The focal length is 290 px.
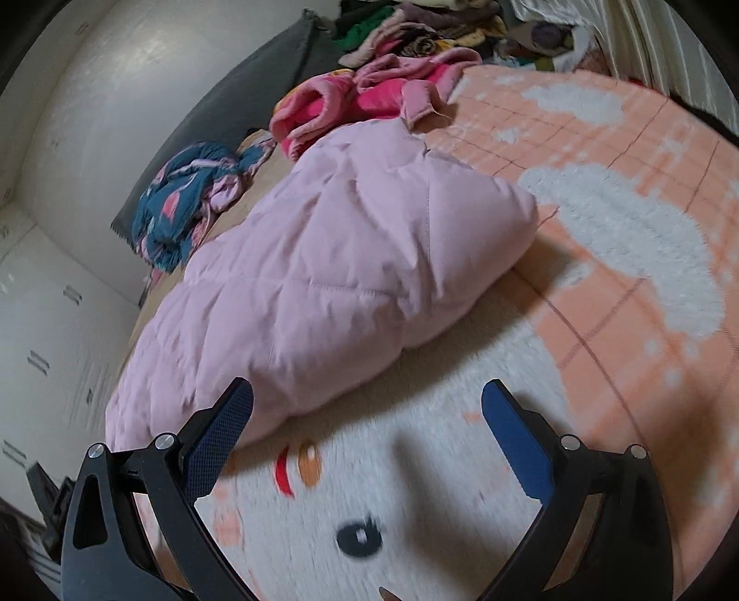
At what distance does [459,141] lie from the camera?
0.884 ft

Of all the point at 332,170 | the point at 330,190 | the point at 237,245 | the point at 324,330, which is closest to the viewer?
the point at 324,330

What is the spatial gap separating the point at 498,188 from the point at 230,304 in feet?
0.519

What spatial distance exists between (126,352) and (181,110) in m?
1.656

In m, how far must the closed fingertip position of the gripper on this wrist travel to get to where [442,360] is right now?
0.046

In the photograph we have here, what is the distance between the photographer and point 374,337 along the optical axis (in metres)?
0.123

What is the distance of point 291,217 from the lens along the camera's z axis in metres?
0.165

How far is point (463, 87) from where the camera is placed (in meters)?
0.359

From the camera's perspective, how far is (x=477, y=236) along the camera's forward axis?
0.109 m

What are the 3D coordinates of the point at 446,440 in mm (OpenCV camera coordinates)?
(39, 68, 124)

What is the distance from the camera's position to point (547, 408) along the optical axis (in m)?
0.103

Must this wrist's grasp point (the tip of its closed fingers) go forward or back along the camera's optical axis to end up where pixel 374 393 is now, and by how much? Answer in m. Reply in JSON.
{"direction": "forward", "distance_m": 0.036}

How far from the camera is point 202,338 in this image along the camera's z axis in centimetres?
16.3

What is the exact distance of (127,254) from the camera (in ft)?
6.031

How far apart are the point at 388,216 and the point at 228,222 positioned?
815mm

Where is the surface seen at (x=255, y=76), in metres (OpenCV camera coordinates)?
(-0.711, -1.423, 1.251)

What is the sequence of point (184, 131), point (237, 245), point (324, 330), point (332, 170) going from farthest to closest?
point (184, 131)
point (237, 245)
point (332, 170)
point (324, 330)

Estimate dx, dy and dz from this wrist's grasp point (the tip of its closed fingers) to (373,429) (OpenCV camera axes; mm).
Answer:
(2, 36, 23)

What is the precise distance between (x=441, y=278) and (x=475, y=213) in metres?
0.032

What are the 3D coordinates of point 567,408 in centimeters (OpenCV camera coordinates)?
(8.8, 4.7, 9.6)

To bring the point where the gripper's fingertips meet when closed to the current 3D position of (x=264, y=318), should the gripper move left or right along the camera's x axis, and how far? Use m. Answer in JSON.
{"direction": "left", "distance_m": 0.053}

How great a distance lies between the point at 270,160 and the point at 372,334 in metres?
1.120

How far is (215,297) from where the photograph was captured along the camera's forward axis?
17.7cm

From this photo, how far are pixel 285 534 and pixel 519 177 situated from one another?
315mm

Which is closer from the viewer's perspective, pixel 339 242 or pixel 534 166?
pixel 339 242

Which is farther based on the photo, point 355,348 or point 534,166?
point 534,166

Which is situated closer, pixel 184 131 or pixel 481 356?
pixel 481 356
